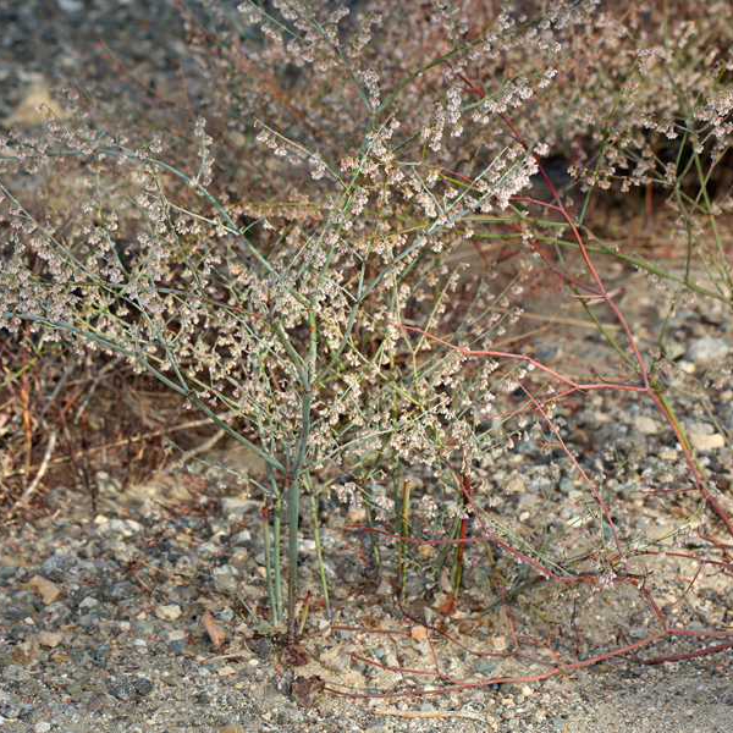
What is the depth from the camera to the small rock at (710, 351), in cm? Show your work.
Opposite edges: (685, 358), (728, 345)
Physical span across the line of sight ≈ 18.4 cm
Span in pixels = √((728 − 685)² + (358 − 345)²) = 45 px
Focal length ≈ 940 px
Distance from the camera = focal length × physical span / span in pixels = 940 × 18.4 / 45 = 384.4 cm
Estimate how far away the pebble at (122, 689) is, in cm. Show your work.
Opposite edges: (108, 691), (136, 691)
Physical span across the line of sight ≈ 7.5 cm
Span in pixels = 136 − 108 = 28 px
Distance from the camera = focal length × physical span / span in pixels = 940 × 7.5 / 28 = 251.8 cm
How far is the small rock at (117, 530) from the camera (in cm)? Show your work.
Opposite edges: (97, 528), (143, 530)
Physical span across the line of sight ≈ 16.0 cm
Span in pixels = √((143 − 97)² + (530 − 528)²) = 46 px
Distance from the camera = focal length × physical span / span in pixels = 940 × 16.0 / 46 = 327.0 cm
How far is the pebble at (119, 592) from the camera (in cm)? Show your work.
Opposite edges: (105, 597), (138, 588)
Physical span across the line of sight ≈ 10.6 cm
Span in pixels = √((138 − 105)² + (597 − 588)²) = 34 px
Distance from the camera = focal length × physical span / span in pixels = 940 × 10.6 / 34 = 293.1 cm
